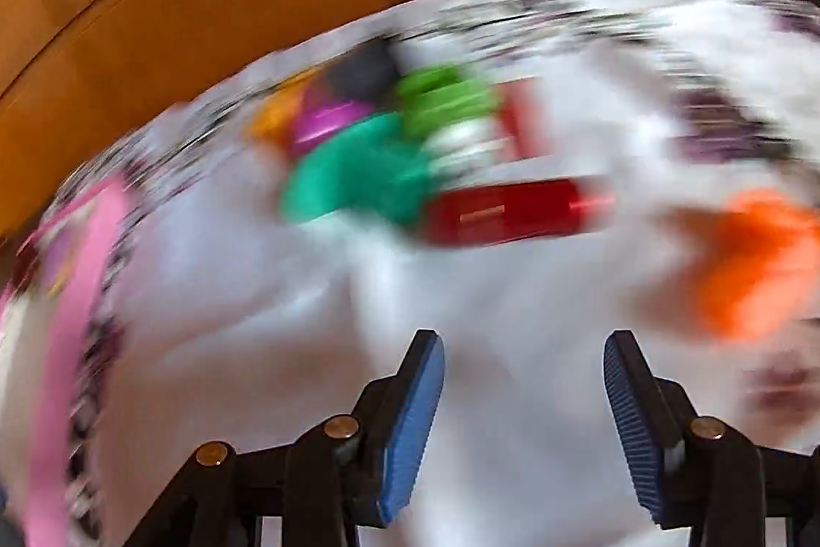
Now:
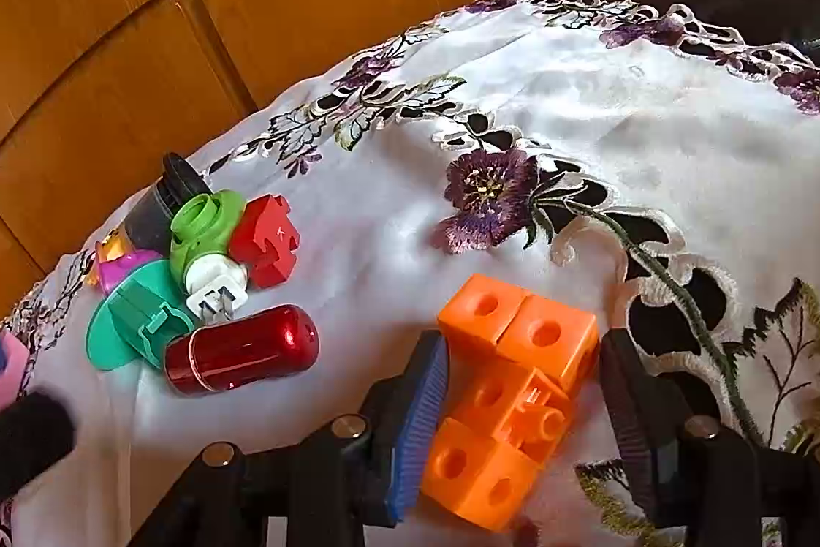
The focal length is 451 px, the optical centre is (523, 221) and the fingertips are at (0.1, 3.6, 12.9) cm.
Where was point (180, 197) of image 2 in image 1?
[395, 62]
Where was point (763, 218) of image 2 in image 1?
out of view
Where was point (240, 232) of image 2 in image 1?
[494, 107]
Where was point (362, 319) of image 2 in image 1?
[636, 200]
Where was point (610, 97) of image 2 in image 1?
[787, 73]
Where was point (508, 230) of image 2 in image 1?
[737, 156]
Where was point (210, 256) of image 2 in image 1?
[466, 122]
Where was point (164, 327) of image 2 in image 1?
[421, 177]
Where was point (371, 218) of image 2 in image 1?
[607, 121]
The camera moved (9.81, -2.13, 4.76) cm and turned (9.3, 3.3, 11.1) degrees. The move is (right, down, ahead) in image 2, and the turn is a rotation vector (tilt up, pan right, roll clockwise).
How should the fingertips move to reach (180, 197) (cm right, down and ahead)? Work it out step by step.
In image 1: (395, 62)
Lens distortion: too large to triangulate
Estimated depth ~ 20.9 cm
Right of the camera ~ -20.2 cm
Down from the camera ~ -1.4 cm
Offset = (right, down, depth) - fingertips = (-20.2, -1.4, 20.9) - (0.1, 3.6, 12.9) = (-20.3, -5.0, 8.0) cm
Is that point where the fingertips would close? no
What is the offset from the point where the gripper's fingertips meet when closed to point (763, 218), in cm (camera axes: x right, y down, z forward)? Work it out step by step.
In image 1: out of view, so can't triangulate
Estimated depth ~ 14.5 cm
Right of the camera ~ 8.6 cm
Down from the camera ~ -0.1 cm
Offset = (right, down, depth) - fingertips = (8.6, -0.1, 14.5) - (0.1, 3.6, 12.9) = (8.5, -3.7, 1.6) cm
Is that point where the fingertips would close? no
